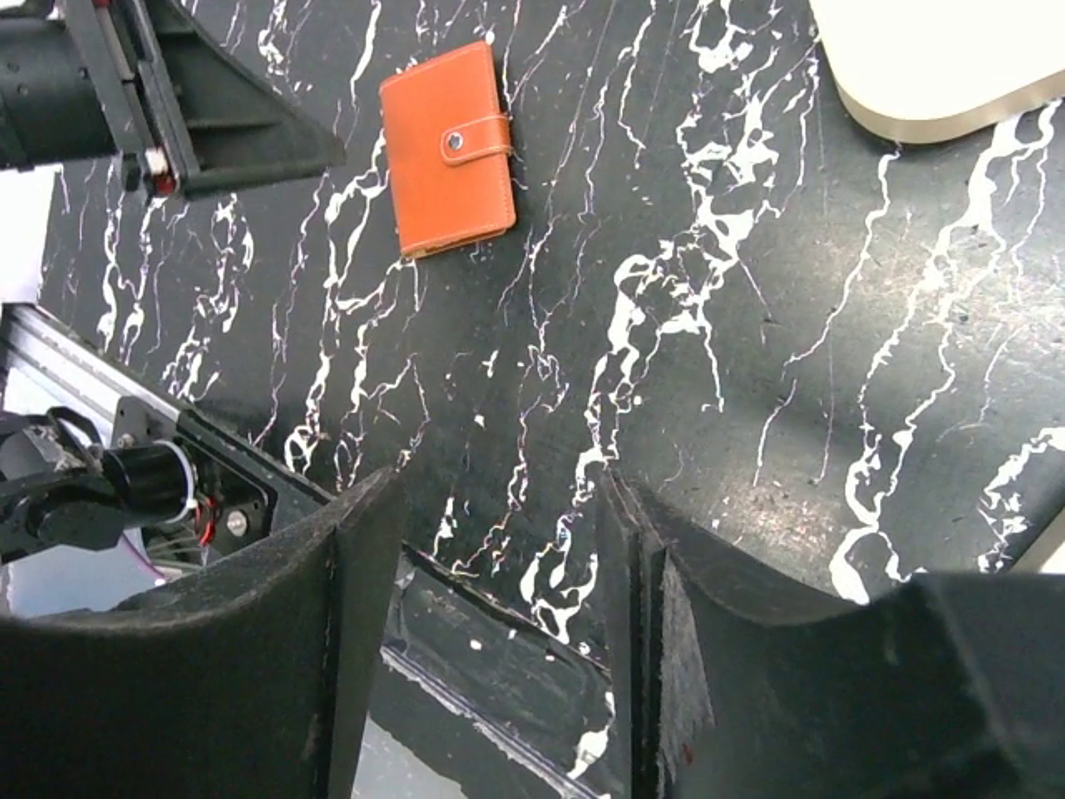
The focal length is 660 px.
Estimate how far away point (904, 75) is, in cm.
26.7
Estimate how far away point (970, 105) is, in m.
0.25
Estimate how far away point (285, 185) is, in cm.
45.5
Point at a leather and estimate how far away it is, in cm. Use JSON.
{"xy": [445, 125], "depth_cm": 36.6}
